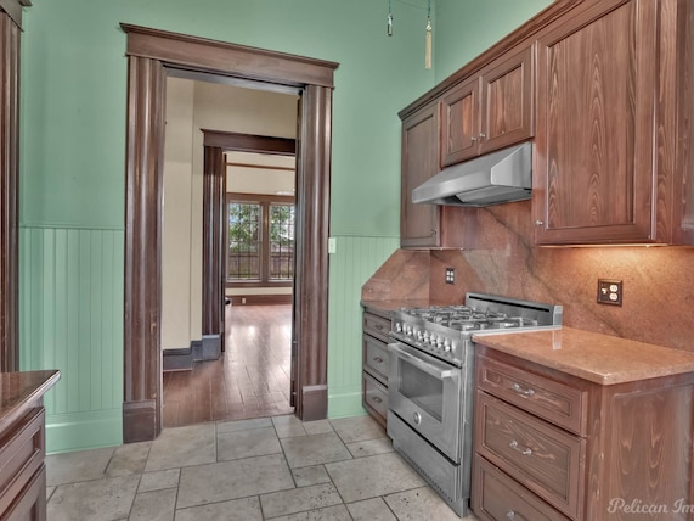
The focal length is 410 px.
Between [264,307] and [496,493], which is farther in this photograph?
[264,307]

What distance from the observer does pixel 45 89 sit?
2.48 metres

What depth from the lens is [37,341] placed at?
98.8 inches

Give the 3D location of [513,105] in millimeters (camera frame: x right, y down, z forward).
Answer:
(856, -796, 2072)

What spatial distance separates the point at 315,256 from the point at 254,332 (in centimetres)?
368

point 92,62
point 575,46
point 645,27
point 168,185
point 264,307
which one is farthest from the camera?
point 264,307

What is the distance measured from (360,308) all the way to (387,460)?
112 centimetres

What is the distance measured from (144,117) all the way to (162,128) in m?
0.13

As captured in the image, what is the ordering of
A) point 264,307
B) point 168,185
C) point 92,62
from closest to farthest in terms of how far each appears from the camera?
point 92,62 → point 168,185 → point 264,307

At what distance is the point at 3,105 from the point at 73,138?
1.21 ft

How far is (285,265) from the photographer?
9996mm

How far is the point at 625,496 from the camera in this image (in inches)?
54.8

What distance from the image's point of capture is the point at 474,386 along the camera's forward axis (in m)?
1.93

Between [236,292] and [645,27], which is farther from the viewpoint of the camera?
[236,292]

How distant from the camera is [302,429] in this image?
9.48 feet

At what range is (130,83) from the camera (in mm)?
2604

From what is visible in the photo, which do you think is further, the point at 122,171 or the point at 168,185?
the point at 168,185

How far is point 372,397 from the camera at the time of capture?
9.83 ft

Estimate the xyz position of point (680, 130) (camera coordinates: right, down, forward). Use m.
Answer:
(1.17, -0.45, 1.40)

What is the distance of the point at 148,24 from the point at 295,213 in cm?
154

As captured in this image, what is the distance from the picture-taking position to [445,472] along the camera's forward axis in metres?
2.02

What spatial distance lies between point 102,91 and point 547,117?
2.60 metres

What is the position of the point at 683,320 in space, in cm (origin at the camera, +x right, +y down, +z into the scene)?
(134, 24, 159)
